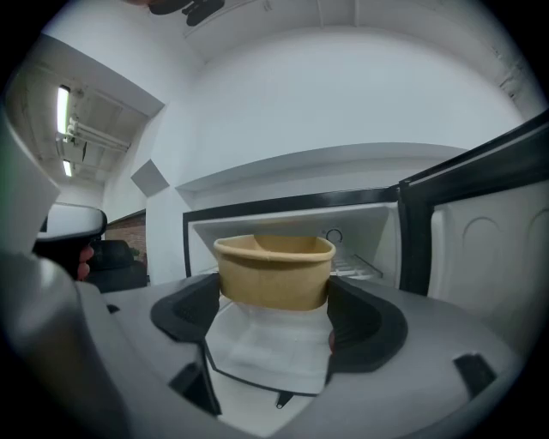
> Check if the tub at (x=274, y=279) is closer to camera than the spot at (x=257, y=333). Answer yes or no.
yes
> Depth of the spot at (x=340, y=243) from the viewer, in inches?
13.4 inches
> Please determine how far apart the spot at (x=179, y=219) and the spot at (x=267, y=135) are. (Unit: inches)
27.6 inches
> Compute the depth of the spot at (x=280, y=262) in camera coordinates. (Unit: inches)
2.8 inches
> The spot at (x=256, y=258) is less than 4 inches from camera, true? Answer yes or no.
yes
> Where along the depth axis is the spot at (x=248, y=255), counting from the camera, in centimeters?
7.3 centimeters
